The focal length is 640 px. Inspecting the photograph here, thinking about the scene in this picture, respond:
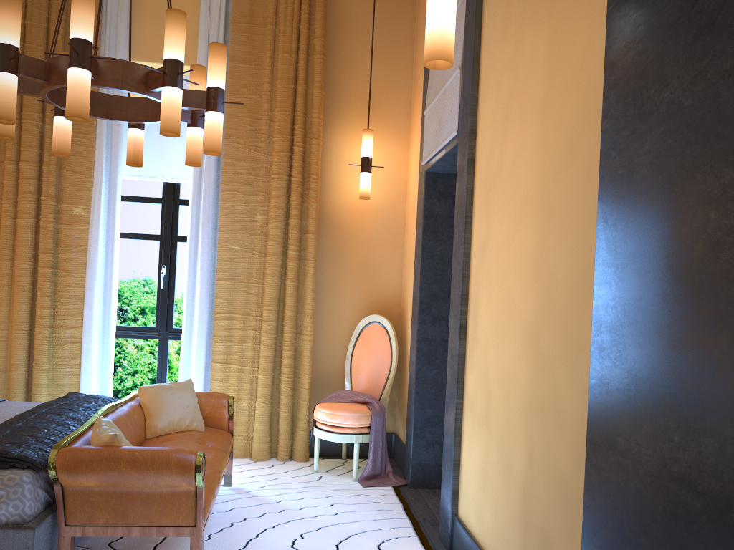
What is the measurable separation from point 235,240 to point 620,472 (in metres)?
3.90

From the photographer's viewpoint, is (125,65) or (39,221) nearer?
(125,65)

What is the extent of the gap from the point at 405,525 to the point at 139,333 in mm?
2739

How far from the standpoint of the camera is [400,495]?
4136mm

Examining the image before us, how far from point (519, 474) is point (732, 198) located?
167cm

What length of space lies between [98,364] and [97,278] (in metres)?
0.64

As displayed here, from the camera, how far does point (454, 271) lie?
342cm

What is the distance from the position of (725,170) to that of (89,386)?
4.58 m

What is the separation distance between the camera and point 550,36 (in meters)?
2.36

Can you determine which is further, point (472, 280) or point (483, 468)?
point (472, 280)

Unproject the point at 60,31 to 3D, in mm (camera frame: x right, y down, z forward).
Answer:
(-2230, -1869, 4626)

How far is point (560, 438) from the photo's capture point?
2.10 metres

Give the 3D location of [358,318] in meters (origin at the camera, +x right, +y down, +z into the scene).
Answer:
(-0.07, 0.24, 5.09)

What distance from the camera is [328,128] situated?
506cm

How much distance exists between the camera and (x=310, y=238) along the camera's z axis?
484 cm

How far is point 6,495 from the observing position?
247 centimetres

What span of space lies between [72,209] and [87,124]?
0.63 meters

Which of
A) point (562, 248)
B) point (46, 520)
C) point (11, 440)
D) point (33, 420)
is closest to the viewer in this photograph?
point (562, 248)

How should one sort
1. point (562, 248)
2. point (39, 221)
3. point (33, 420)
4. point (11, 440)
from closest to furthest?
1. point (562, 248)
2. point (11, 440)
3. point (33, 420)
4. point (39, 221)

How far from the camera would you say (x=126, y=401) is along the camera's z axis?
3.75 metres

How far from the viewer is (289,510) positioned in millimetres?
3731

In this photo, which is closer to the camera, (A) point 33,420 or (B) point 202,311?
(A) point 33,420

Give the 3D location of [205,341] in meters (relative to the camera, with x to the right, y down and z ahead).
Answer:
(-1.22, 0.40, 4.78)
